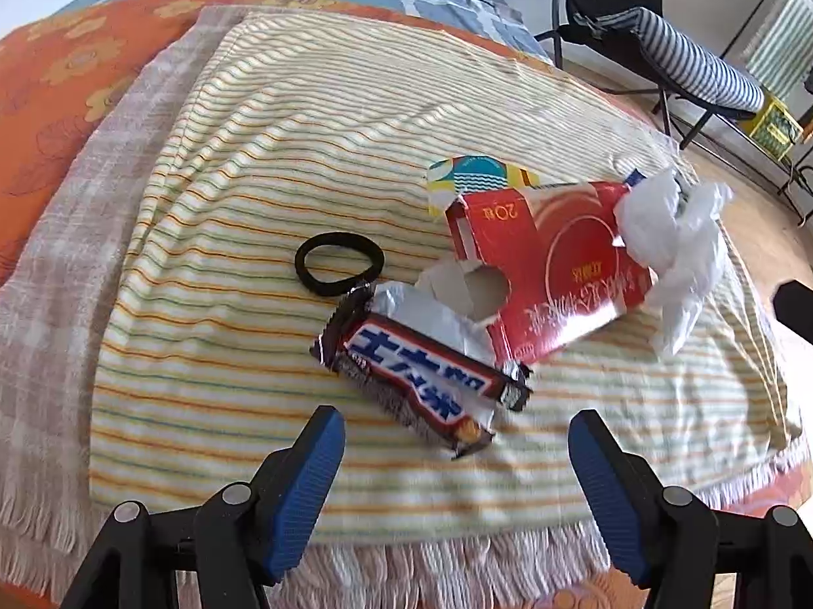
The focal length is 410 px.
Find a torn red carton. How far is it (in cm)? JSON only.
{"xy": [555, 244], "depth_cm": 19.3}
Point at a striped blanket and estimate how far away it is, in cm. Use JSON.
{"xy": [315, 123], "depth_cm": 23.1}
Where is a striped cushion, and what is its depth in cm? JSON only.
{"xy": [686, 64], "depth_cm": 75.2}
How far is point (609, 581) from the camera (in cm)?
15.8
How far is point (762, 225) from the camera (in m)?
1.515
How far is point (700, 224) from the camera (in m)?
0.182
